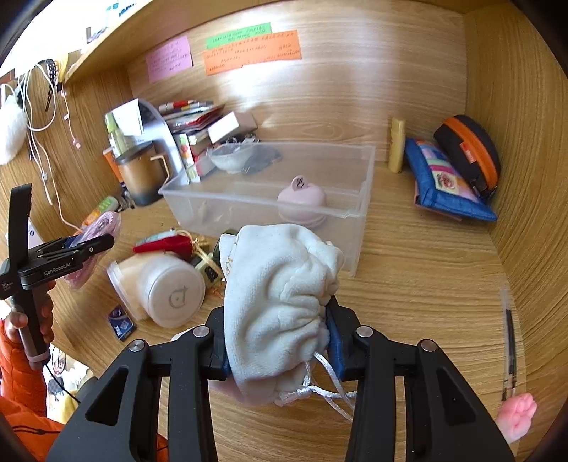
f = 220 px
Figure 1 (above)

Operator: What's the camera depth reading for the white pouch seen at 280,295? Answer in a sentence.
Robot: The distance between the camera and the white pouch seen at 280,295 comes out to 82 millimetres.
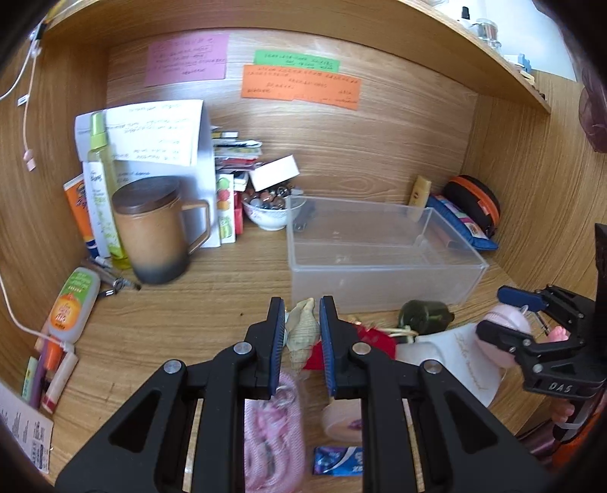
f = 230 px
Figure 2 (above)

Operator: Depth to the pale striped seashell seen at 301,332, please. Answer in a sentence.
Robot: The pale striped seashell seen at 301,332 sits 116 millimetres from the camera.
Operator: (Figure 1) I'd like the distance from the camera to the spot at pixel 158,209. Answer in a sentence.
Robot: In camera coordinates, the spot at pixel 158,209 has a depth of 374 millimetres.
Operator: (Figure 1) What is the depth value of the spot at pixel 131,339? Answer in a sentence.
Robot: The estimated depth of the spot at pixel 131,339 from the camera is 179 millimetres.
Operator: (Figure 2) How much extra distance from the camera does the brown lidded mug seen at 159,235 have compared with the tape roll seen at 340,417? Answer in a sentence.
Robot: Along the optical axis, the brown lidded mug seen at 159,235 is offset behind the tape roll seen at 340,417 by 100 millimetres.
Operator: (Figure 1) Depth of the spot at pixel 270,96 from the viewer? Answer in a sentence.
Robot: From the lens, the spot at pixel 270,96 is about 374 millimetres away.
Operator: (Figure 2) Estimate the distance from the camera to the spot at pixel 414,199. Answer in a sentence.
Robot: The depth of the spot at pixel 414,199 is 470 millimetres.
